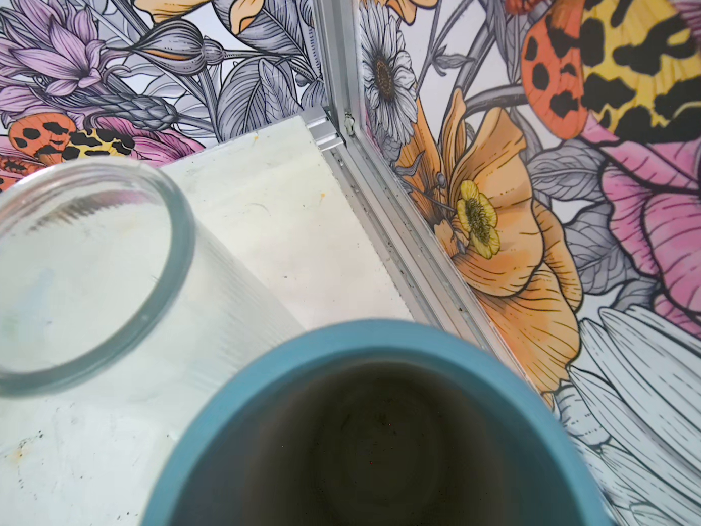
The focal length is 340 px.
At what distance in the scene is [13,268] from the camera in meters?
0.111

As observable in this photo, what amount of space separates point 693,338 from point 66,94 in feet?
1.585

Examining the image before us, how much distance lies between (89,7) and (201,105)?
0.354 feet

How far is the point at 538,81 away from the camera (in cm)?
17.2

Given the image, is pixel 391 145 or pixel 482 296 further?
pixel 391 145

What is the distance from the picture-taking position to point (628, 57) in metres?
0.129

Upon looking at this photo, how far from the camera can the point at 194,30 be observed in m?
0.333

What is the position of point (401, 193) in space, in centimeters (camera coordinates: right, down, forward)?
(6.3, -7.7, 40.6)

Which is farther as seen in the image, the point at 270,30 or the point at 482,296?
the point at 270,30

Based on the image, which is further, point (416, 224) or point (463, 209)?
point (416, 224)

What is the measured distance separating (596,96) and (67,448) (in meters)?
0.399

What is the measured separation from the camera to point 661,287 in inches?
5.86

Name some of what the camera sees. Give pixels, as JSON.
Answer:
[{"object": "blue vase", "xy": [229, 389]}]

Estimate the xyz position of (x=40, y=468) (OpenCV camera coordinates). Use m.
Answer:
(-0.227, 0.142, 0.266)

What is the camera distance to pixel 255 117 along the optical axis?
42.4 centimetres

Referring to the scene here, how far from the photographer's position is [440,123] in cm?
27.8

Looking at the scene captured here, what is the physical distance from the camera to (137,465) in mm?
259

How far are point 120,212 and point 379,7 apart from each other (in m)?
0.280
